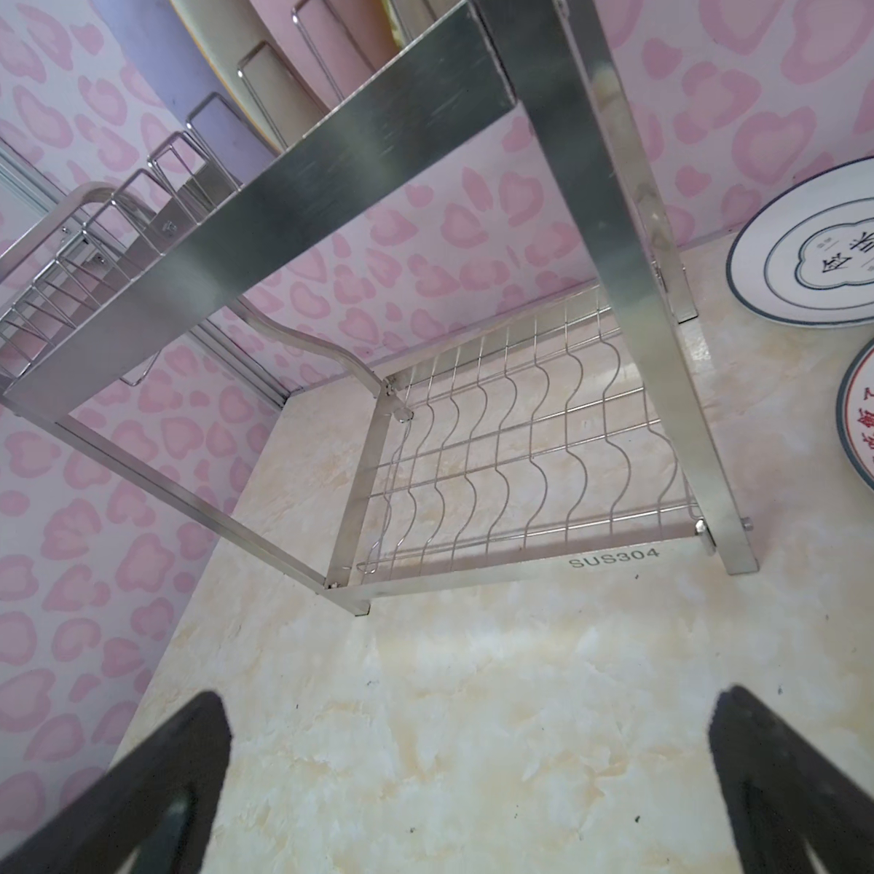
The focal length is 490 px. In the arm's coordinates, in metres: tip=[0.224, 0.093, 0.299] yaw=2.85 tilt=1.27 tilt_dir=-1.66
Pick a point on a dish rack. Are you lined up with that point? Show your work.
Dish rack: at (597, 457)
Spot straight below the gripper: (749, 847)
Gap right in the image ≈ -0.030 m
Gap up in the image ≈ 0.285 m
Image right, in the arm's axes = (cos(yaw), sin(yaw)) = (cos(2.85), sin(2.85)) = (-0.958, 0.287)
Image up, in the arm's axes = (-sin(yaw), cos(yaw)) = (-0.287, -0.958)
Move = gap right × image right + gap up × image up = -0.030 × (-0.958, 0.287) + 0.285 × (-0.287, -0.958) = (-0.053, -0.282) m
Goal = tip + move = (0.224, 0.093) + (-0.053, -0.282) = (0.171, -0.189) m
Distance to move = √((-0.053)² + (-0.282)²) = 0.287 m
Lined up (within 0.02 m)? 0.287 ≥ 0.02, so no
